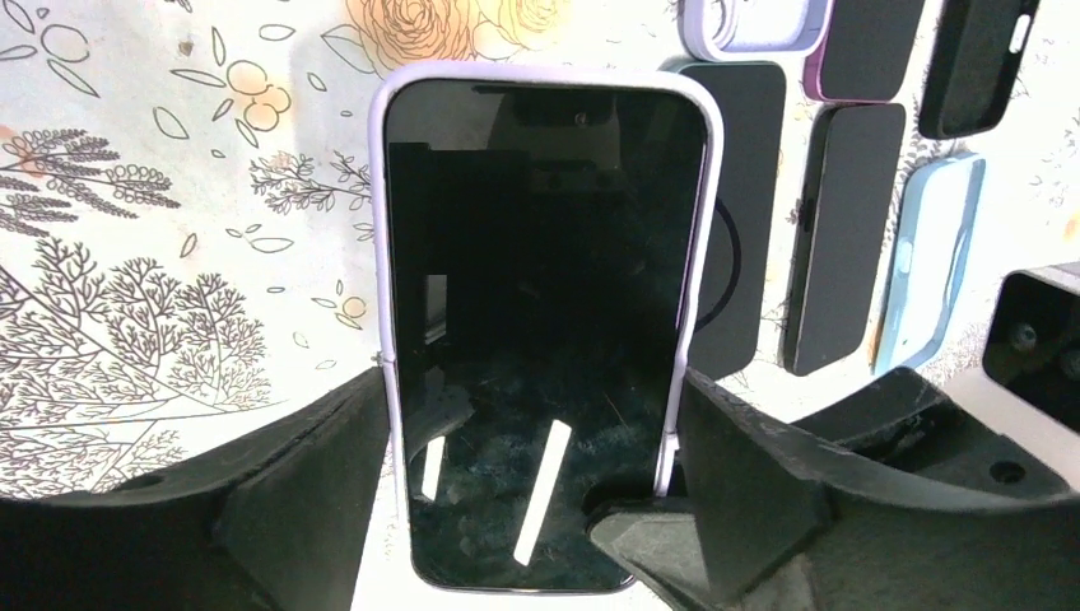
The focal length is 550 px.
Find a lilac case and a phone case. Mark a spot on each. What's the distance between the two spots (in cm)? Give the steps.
Lilac case: at (759, 37), depth ≈ 22.7 cm
Phone case: at (856, 130), depth ≈ 27.1 cm
Difference across the image ≈ 7.0 cm
Depth difference = 27.1 - 22.7 = 4.4 cm
Straight-line distance = √(difference across the image² + depth difference²) = √(7.0² + 4.4²) = 8.3 cm
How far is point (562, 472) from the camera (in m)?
0.148
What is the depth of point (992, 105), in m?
0.334
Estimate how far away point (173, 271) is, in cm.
15.0
